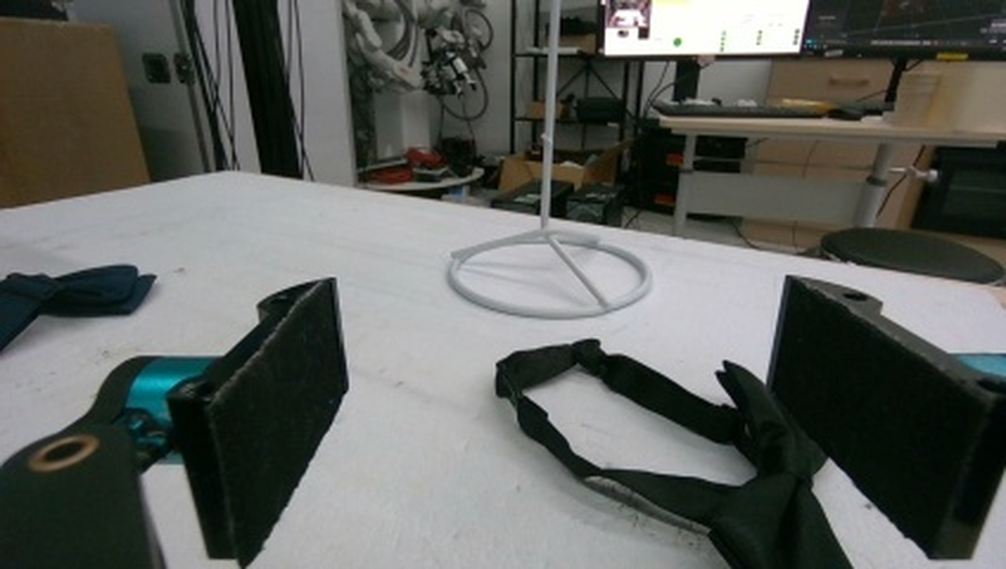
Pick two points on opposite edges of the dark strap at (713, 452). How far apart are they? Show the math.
Physical span ~ 12.4 cm
Endpoints: (534, 350), (824, 516)
Span in pixels = sqrt((824 - 534)**2 + (516 - 350)**2) = 334 px
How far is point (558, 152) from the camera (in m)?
3.01
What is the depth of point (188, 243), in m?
0.41
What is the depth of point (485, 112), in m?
3.52
